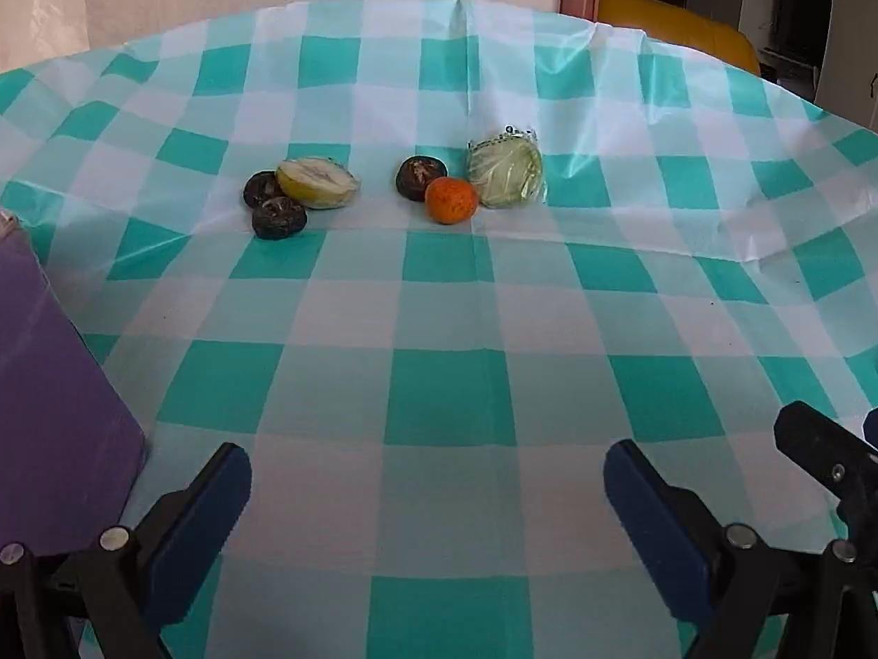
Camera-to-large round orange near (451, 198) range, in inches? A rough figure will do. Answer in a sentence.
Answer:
I'd estimate 12 inches.
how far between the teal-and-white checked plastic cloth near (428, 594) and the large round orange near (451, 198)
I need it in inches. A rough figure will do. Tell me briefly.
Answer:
Roughly 10 inches in a straight line.
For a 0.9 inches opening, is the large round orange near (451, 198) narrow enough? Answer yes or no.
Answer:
No
